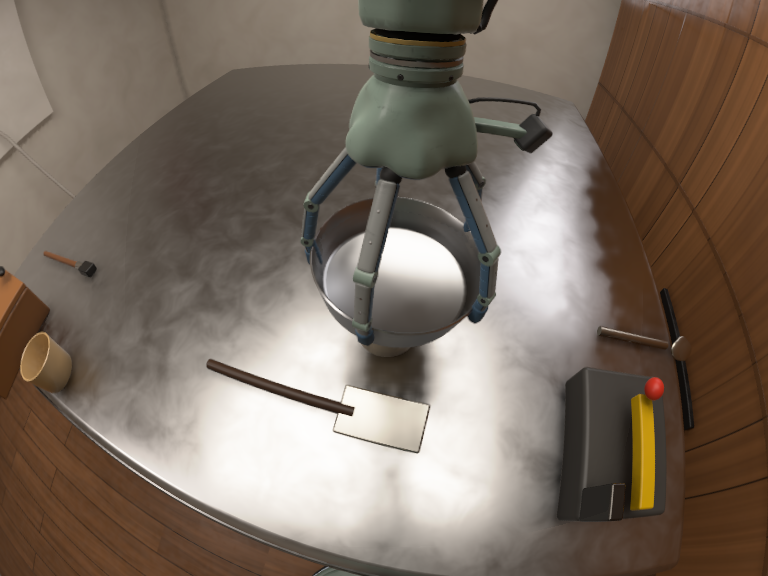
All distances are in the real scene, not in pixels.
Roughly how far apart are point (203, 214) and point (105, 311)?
0.289 metres

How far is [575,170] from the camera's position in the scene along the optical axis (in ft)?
2.429

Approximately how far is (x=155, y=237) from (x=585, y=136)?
49.71 inches

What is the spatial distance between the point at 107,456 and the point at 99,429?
1161 millimetres

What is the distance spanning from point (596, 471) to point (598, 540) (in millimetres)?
122

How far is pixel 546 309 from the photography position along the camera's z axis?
488mm

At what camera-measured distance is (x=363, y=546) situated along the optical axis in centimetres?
29.7

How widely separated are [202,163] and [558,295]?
2.882 feet

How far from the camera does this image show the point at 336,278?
0.355m

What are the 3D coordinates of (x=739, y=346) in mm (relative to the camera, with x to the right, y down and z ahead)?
(913, 150, 482)

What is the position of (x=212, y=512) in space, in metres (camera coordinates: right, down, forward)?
(-0.215, 0.282, 0.308)

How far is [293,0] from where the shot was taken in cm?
163.8

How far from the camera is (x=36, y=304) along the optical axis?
42.1 cm

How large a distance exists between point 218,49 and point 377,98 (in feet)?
9.670

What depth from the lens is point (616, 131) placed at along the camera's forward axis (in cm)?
129.5

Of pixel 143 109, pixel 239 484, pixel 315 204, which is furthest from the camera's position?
pixel 143 109

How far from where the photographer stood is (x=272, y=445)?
0.366m

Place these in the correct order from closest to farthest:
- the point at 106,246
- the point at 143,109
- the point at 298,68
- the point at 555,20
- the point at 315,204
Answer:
the point at 315,204 → the point at 106,246 → the point at 298,68 → the point at 555,20 → the point at 143,109

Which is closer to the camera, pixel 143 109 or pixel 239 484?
pixel 239 484

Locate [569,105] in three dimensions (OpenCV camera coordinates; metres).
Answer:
(0.751, -0.739, 1.049)

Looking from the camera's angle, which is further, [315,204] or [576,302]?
[576,302]

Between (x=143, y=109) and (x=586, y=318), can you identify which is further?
(x=143, y=109)

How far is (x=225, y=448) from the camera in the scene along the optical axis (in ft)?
1.176
